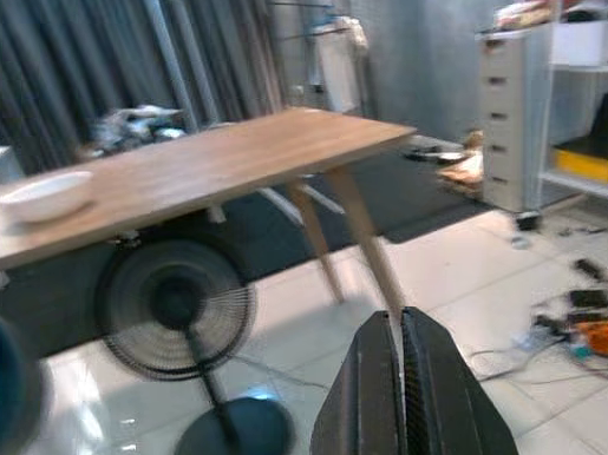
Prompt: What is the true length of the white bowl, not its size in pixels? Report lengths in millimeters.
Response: 150

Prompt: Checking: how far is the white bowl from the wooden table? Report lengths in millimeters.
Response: 241

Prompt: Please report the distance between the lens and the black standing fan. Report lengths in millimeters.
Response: 963

